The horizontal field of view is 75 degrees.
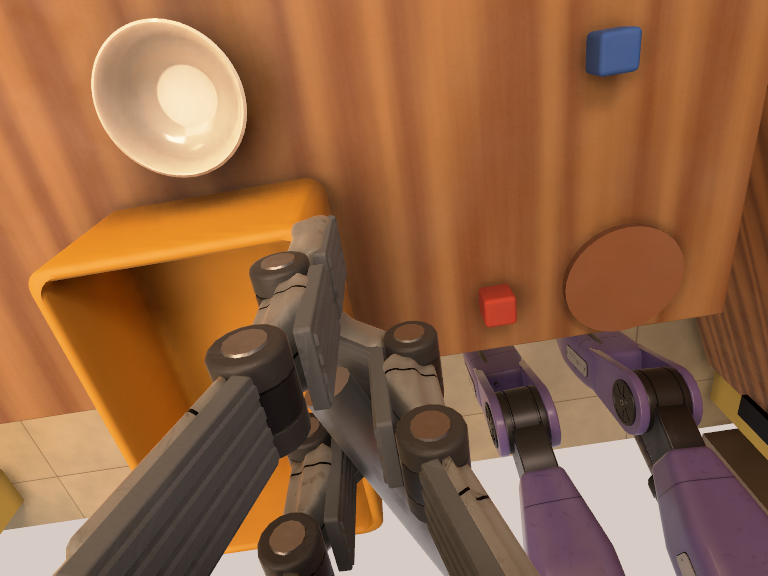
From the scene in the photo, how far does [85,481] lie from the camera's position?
4.618 ft

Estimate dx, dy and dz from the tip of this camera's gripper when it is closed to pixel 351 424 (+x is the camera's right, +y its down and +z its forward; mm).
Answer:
(1, 17, -24)

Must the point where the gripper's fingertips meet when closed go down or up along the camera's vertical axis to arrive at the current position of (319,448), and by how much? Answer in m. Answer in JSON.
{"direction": "down", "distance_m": 0.027}

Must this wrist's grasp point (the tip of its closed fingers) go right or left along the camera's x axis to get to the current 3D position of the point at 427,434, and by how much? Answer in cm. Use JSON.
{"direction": "right", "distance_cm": 1.8}

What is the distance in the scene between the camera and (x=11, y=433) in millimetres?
1314

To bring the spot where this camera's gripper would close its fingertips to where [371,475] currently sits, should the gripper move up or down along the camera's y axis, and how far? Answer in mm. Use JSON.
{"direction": "down", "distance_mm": 34}

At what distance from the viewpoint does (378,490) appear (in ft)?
0.462

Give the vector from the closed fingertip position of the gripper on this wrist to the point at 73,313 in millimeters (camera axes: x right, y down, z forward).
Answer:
(-151, -5, 105)

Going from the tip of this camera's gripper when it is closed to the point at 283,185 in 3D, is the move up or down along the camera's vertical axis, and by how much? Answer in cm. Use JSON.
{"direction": "up", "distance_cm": 7.9}

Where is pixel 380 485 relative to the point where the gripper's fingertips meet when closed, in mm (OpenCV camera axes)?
(8, 37, -14)

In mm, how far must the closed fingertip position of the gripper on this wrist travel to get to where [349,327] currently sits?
13

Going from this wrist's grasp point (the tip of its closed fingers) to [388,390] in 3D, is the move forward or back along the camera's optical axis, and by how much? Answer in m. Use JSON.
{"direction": "back", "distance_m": 0.034}

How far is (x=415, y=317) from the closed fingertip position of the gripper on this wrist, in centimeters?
20.9

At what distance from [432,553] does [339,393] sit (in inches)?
2.61

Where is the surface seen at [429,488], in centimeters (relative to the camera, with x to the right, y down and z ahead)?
(0.8, 3.7, 9.2)

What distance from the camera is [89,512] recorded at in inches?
57.75

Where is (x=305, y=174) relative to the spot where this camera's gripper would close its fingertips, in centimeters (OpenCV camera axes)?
(-3.9, -8.8, 15.4)

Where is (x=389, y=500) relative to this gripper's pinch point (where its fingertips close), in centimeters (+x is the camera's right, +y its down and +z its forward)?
(1.1, 4.3, -1.1)
